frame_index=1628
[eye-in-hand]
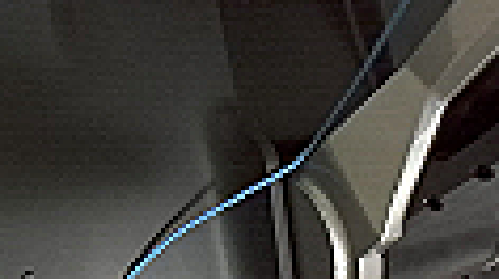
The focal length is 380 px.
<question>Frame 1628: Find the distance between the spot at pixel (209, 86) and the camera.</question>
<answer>roughly 12.4 inches</answer>
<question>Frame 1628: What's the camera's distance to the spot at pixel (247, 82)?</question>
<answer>roughly 14.0 inches</answer>
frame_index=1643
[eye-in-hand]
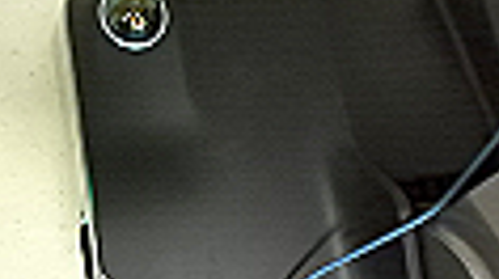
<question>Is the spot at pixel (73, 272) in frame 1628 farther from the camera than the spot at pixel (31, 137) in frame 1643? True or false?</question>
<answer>false</answer>
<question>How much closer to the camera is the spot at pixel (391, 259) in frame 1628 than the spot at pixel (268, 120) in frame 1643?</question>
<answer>2.7 inches</answer>
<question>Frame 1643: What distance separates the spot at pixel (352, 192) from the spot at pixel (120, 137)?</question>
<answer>roughly 7.7 inches</answer>
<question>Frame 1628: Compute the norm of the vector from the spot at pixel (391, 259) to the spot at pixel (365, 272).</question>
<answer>roughly 0.7 inches</answer>
